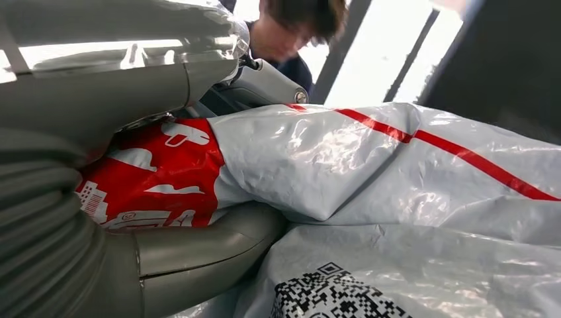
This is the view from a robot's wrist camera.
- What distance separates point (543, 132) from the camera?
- approximately 186 millimeters
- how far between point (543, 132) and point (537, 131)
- approximately 3 millimeters
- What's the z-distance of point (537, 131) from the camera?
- approximately 187 millimeters
